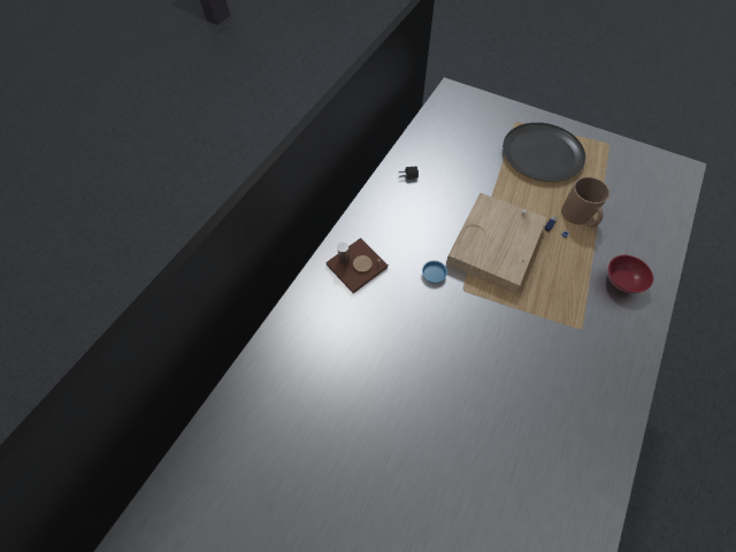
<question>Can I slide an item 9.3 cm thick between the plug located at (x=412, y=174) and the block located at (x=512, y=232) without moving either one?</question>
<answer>Yep.</answer>
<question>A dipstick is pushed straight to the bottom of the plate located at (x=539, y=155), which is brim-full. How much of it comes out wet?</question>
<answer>1.1 cm.</answer>
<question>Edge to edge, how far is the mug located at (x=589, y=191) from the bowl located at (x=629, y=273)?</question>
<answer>8.1 cm.</answer>
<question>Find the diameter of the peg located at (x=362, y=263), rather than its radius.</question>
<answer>4.2 cm.</answer>
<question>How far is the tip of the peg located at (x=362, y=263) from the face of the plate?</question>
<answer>0.7 cm.</answer>
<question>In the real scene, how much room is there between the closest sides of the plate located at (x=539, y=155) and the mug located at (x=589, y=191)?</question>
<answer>5.7 cm.</answer>
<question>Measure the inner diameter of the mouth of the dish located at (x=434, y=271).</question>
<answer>5.0 cm.</answer>
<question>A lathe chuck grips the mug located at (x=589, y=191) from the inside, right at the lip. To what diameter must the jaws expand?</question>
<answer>7.1 cm.</answer>
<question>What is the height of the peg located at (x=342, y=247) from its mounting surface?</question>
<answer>5.0 cm.</answer>
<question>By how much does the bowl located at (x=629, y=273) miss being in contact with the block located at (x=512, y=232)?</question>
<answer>15.2 cm.</answer>
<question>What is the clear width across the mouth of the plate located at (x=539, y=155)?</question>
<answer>20.5 cm.</answer>
